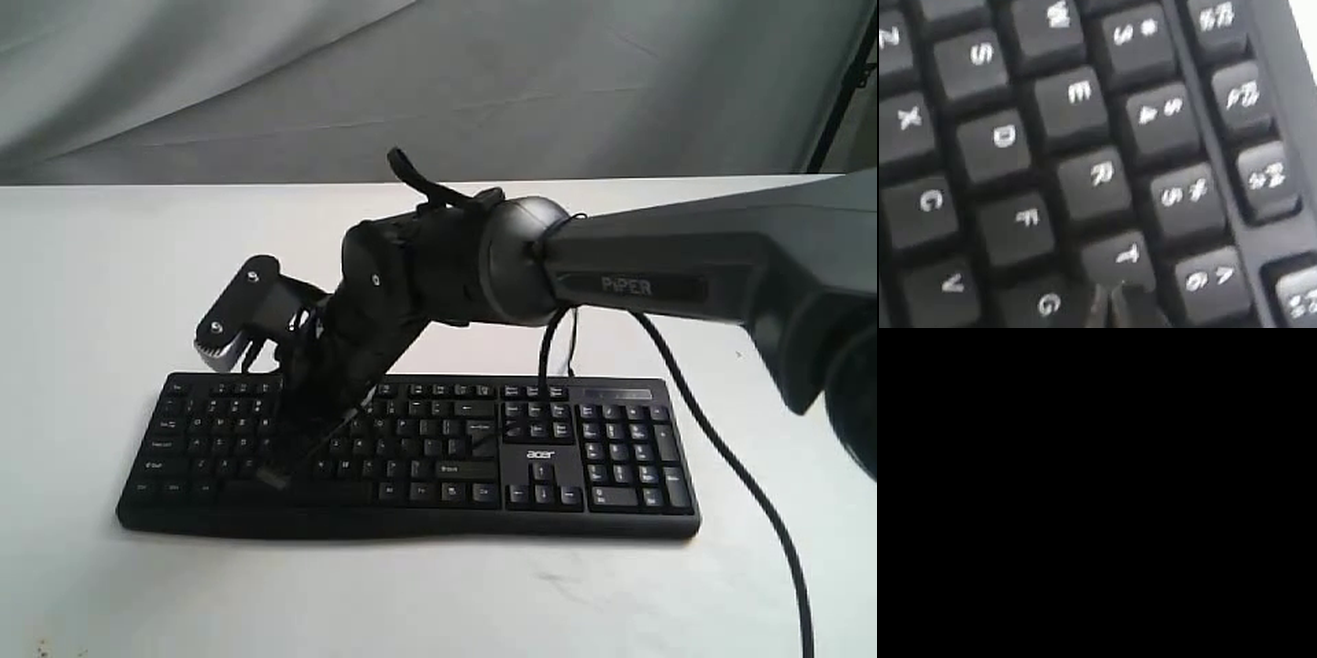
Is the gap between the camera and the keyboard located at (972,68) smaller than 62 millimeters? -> Nope
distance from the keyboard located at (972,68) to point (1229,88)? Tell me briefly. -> The distance is about 58 millimeters.
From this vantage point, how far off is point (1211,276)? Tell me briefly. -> That's 140 millimeters.
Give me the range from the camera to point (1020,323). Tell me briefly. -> The camera is 137 millimeters from point (1020,323).
